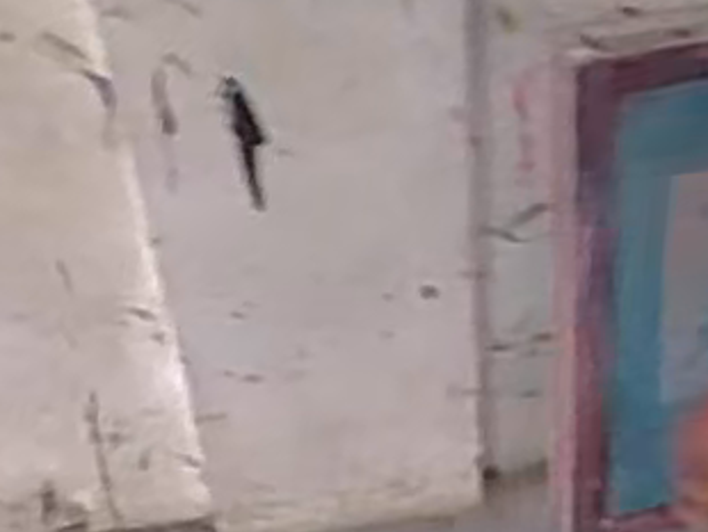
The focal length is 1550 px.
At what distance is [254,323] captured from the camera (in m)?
1.446

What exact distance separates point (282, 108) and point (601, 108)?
267mm

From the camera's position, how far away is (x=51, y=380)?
1.532 m

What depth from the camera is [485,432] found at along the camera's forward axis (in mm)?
1625

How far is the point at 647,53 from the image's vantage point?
1.256 metres

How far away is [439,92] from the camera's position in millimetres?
1283

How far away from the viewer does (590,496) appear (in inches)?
63.76

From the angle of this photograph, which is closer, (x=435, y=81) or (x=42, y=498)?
(x=435, y=81)

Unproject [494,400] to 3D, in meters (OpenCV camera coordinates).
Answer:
(0.145, 0.139, 1.607)

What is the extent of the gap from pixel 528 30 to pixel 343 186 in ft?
0.698

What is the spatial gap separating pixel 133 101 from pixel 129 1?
10.0 cm

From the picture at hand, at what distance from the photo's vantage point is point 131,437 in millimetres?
1613

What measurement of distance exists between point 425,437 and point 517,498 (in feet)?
0.527

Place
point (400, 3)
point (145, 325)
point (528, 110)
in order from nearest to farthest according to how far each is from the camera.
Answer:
point (400, 3) → point (528, 110) → point (145, 325)

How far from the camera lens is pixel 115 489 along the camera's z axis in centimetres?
168.7

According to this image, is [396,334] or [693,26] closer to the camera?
[693,26]

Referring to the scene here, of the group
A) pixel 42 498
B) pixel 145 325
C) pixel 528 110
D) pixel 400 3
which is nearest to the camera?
pixel 400 3

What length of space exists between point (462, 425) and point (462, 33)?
505 millimetres

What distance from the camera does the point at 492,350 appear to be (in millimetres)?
1583

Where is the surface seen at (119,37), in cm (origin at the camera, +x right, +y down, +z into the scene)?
(-17.7, -17.3, 116.9)

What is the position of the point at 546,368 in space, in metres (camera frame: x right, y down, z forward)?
(0.201, 0.107, 1.615)

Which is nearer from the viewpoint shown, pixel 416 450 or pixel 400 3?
pixel 400 3

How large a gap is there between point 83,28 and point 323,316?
0.382 meters
